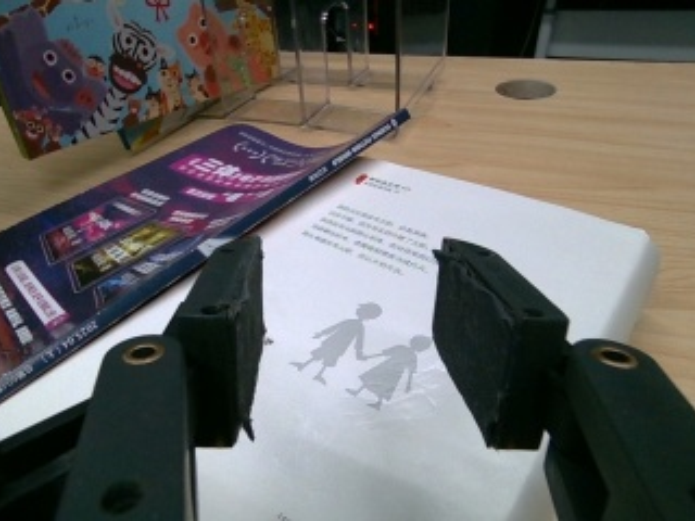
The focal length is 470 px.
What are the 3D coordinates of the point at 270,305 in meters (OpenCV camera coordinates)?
(-0.030, 0.017, 0.178)

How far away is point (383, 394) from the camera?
0.145 m

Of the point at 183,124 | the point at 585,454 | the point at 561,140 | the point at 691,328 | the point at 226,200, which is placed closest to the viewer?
the point at 585,454

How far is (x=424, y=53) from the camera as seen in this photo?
14.98 inches

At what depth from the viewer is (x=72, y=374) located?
0.158 meters

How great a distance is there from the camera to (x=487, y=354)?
0.083 m

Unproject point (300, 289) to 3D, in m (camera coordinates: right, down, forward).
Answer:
(-0.019, 0.011, 0.184)

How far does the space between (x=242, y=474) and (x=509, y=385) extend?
0.084m

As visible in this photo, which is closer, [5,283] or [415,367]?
[415,367]

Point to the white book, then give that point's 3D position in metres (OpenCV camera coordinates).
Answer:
[504, 237], at (0.065, -0.009, 0.201)

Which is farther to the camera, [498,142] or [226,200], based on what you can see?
[498,142]

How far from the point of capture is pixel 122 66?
0.354 m

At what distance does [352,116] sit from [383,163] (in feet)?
0.531

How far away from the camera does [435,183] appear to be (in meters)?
0.237

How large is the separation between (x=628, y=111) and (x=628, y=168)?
0.092 meters

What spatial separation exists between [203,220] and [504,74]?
13.15 inches

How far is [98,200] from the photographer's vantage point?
30.7 cm

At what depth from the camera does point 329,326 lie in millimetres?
167
